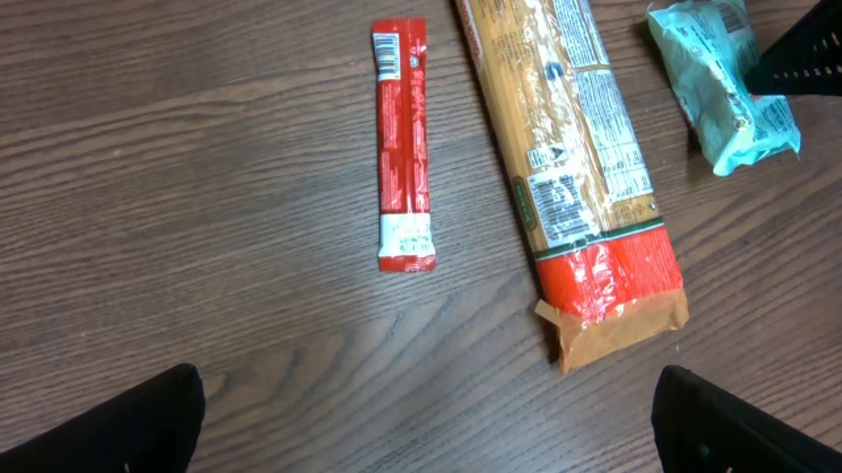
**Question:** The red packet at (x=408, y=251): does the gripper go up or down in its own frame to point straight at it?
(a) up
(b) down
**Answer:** (b)

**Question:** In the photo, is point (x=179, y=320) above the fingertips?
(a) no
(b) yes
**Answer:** (b)

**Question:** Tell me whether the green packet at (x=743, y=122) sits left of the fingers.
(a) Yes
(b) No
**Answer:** (b)

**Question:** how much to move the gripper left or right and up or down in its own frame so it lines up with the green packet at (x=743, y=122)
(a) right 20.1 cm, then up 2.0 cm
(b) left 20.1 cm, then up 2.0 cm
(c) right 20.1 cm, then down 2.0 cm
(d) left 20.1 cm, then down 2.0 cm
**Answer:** (a)

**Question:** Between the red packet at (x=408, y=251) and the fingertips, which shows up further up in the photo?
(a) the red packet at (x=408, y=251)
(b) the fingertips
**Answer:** (a)

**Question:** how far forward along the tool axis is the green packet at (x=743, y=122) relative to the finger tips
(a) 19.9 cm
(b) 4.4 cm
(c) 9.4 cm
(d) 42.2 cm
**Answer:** (a)

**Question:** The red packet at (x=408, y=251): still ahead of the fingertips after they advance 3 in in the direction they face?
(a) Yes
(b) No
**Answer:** (a)

